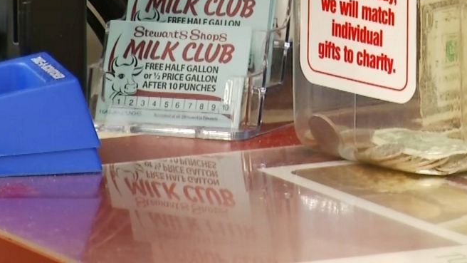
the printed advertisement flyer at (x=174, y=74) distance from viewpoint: 4.3 feet.
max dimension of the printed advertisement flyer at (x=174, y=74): 0.3 feet.
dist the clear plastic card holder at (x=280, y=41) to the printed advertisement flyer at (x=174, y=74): 0.2 feet.
